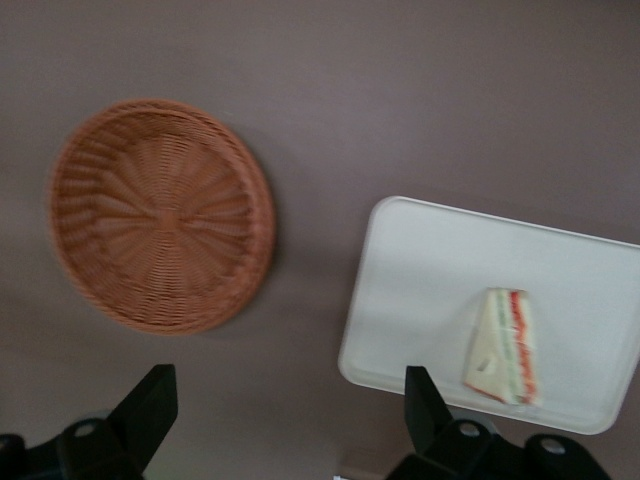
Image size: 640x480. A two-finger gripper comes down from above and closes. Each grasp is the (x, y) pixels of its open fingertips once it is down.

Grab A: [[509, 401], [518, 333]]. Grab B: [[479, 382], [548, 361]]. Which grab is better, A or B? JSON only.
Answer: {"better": "B", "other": "slips"}

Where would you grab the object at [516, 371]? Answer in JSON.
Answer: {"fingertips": [[482, 397], [545, 356]]}

